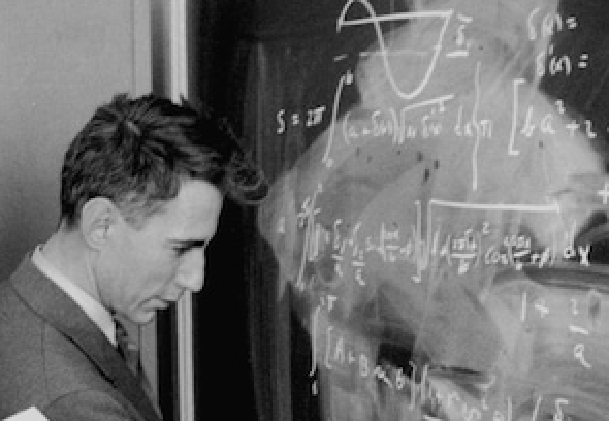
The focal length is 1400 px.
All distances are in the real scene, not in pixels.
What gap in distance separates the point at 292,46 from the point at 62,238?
0.41m

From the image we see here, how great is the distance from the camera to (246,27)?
2.06 metres

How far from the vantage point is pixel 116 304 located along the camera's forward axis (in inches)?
71.9

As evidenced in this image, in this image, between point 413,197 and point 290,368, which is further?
point 290,368

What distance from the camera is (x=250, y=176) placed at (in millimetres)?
1846

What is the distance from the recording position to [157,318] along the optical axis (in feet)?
7.70

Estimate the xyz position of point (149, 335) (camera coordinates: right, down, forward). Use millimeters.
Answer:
(-257, 207, 2306)

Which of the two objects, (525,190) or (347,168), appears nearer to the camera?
(525,190)

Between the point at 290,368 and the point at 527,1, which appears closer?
the point at 527,1

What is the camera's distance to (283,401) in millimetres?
1980

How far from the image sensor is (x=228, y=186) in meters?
1.85

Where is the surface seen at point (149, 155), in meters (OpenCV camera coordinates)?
(-0.20, -0.07, 1.80)

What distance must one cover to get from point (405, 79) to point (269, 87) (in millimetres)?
371

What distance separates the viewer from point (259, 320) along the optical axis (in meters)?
2.04

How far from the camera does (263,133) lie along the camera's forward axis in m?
2.00

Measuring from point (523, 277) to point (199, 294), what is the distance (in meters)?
0.89

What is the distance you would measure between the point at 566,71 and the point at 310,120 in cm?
52

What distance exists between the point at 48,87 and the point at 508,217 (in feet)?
3.50

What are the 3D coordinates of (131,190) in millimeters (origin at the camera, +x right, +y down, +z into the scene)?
(-223, -26, 1789)

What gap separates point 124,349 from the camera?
208 centimetres

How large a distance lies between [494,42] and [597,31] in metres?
0.16
